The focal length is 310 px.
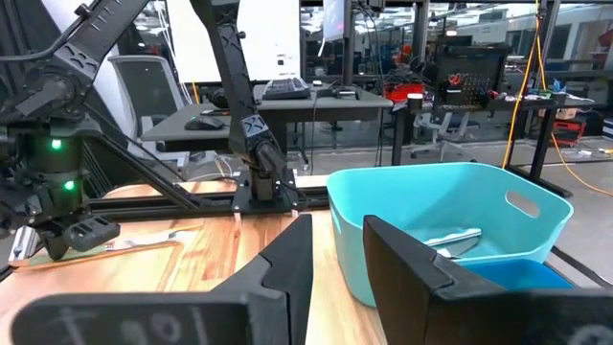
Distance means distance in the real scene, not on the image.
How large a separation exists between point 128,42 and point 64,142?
3447 millimetres

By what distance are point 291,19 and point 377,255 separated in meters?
3.10

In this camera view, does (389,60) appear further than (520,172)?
Yes

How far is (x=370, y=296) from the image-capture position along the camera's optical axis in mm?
362

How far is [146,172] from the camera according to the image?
1.803 feet

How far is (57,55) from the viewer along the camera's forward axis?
35.0 cm

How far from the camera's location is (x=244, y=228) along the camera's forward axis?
1.793 ft

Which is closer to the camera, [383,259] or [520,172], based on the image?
[383,259]

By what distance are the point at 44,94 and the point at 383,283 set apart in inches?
16.83

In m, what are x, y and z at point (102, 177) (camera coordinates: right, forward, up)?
(-1.715, 2.516, -0.047)

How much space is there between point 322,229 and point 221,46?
1.116 ft

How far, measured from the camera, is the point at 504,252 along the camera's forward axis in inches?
17.68

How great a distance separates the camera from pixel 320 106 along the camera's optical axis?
94.8cm

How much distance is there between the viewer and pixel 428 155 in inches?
132.91

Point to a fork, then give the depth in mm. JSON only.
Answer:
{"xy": [144, 243], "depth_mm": 502}

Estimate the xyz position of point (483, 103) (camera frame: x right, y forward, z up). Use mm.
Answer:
(1166, 2104, 464)

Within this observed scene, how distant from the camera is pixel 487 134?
342.5 cm

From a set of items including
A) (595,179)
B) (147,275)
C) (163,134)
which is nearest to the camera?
(147,275)
